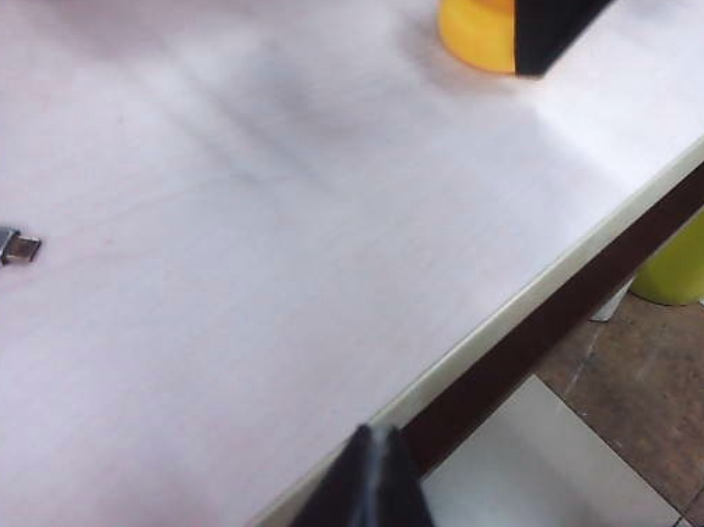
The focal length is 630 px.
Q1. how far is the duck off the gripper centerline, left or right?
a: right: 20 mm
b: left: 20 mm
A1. a: right: 20 mm

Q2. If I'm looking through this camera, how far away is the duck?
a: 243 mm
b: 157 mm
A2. a: 243 mm

